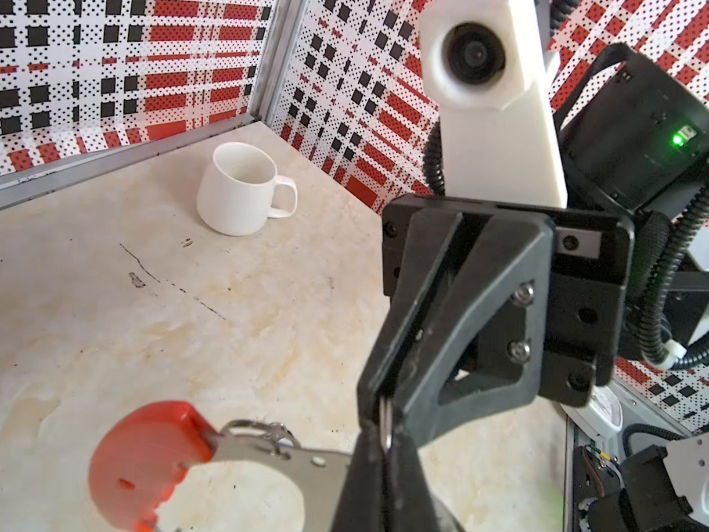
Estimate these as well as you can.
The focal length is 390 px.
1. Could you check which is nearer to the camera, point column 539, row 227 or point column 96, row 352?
Point column 539, row 227, I think.
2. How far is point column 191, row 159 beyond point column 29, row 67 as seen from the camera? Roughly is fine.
Looks like 161 mm.
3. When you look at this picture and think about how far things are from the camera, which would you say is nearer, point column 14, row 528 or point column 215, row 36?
Point column 14, row 528 sits closer.
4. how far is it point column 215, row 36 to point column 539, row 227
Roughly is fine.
About 632 mm, straight-line.
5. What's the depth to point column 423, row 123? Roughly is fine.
Maybe 657 mm.
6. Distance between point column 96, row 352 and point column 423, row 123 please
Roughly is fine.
Around 540 mm, point to point.
